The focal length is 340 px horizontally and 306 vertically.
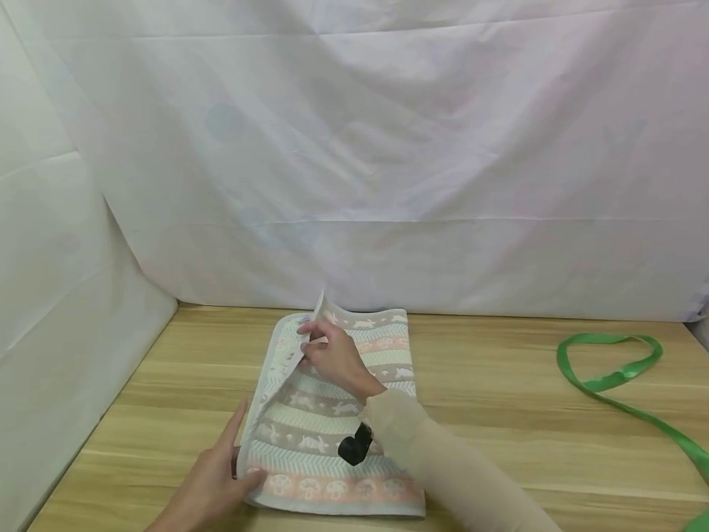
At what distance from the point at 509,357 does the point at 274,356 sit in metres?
0.413

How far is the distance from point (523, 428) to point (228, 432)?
0.409m

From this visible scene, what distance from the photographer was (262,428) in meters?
0.459

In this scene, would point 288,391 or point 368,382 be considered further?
point 288,391

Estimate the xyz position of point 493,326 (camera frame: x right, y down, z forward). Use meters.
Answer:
(0.269, 0.131, 0.672)

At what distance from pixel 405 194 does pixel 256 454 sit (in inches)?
18.43

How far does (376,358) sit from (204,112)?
501 mm

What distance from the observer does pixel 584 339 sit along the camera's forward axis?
24.65 inches

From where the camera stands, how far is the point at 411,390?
21.23 inches

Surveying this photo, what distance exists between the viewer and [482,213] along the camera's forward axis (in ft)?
1.869

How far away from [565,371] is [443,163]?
0.426m

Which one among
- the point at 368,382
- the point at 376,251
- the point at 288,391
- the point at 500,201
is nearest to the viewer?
the point at 368,382

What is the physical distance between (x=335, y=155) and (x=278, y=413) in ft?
1.425

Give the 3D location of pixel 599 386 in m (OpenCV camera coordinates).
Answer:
(0.386, 0.211, 0.553)

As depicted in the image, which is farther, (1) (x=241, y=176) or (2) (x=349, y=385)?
(1) (x=241, y=176)

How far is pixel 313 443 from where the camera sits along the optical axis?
49.0 cm

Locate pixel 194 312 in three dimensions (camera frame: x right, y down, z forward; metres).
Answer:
(-0.338, 0.109, 0.714)

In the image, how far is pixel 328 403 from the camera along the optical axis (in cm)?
53.8

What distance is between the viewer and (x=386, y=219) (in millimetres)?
590

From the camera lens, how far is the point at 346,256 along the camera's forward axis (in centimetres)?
63.9

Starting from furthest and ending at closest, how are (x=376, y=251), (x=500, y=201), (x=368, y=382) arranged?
(x=376, y=251) > (x=500, y=201) > (x=368, y=382)

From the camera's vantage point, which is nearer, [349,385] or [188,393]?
[349,385]

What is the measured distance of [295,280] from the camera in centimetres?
67.0
